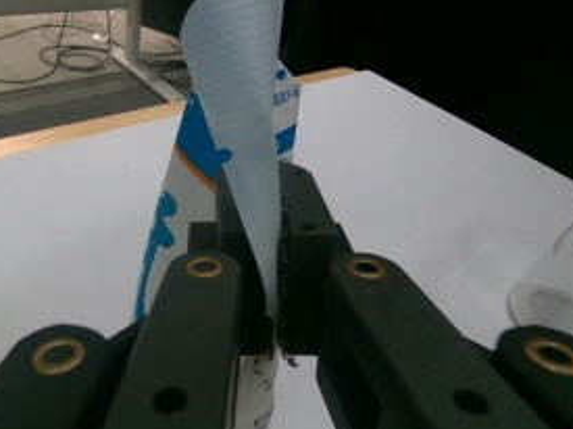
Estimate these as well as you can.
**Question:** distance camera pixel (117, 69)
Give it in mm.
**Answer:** approximately 1866 mm

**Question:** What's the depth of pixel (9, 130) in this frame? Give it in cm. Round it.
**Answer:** approximately 135 cm

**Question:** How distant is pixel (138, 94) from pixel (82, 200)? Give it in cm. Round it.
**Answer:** approximately 159 cm

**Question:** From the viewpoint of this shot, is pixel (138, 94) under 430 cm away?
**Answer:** yes

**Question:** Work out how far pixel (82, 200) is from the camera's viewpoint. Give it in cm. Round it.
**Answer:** approximately 30 cm

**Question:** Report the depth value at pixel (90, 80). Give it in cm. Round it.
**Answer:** approximately 173 cm

